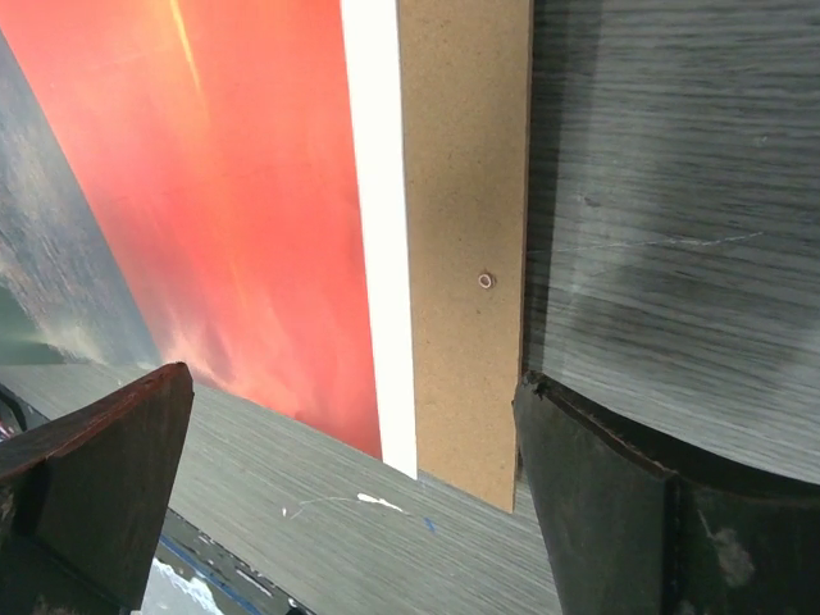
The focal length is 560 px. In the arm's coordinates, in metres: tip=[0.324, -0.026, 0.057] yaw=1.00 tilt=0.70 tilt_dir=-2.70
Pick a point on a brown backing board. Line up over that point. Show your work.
Brown backing board: pixel (464, 37)
Going straight down, the gripper lands at: (423, 319)
Gap right in the image: about 0.008 m
Gap up in the image: about 0.081 m
Image right, in the arm's axes = (cos(yaw), sin(yaw)) = (cos(1.00), sin(1.00)) = (0.540, 0.841)
Image up, in the arm's axes = (-sin(yaw), cos(yaw)) = (-0.841, 0.540)
Move = gap right * image right + gap up * image up = 0.008 * (0.540, 0.841) + 0.081 * (-0.841, 0.540) = (-0.064, 0.050) m
Target = tip + move = (0.324, -0.026) + (-0.064, 0.050) = (0.260, 0.024) m
Length of the move = sqrt((-0.064)^2 + 0.050^2) = 0.081 m
Lined up before moving (within 0.02 m)? 0.081 >= 0.02, so no
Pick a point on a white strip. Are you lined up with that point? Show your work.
White strip: pixel (388, 218)
Going straight down, the gripper lands at: (423, 319)
Gap right in the image: about -0.014 m
Gap up in the image: about 0.030 m
Image right, in the arm's axes = (cos(yaw), sin(yaw)) = (cos(1.00), sin(1.00)) = (0.540, 0.841)
Image up, in the arm's axes = (-sin(yaw), cos(yaw)) = (-0.841, 0.540)
Move = gap right * image right + gap up * image up = -0.014 * (0.540, 0.841) + 0.030 * (-0.841, 0.540) = (-0.033, 0.004) m
Target = tip + move = (0.324, -0.026) + (-0.033, 0.004) = (0.291, -0.022) m
Length of the move = sqrt((-0.033)^2 + 0.004^2) = 0.033 m
Lined up (within 0.02 m)? 0.033 >= 0.02, so no
